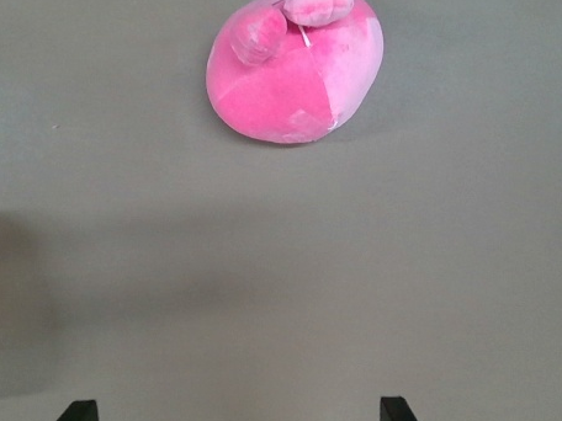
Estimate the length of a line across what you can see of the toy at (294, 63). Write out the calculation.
Real span ~ 17.9 cm
Edge pixels: (224, 120), (368, 5)
Apparent span = sqrt((368 - 224)**2 + (120 - 5)**2) = 184 px
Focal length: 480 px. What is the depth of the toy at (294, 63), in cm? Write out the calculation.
Depth = focal length * real span / apparent span = 480 * 17.9 / 184 = 46.7 cm
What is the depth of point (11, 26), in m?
0.56
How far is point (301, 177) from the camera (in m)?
0.59
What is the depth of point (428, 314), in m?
0.62
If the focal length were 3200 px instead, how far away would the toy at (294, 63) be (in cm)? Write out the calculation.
Depth = focal length * real span / apparent span = 3200 * 17.9 / 184 = 311.3 cm
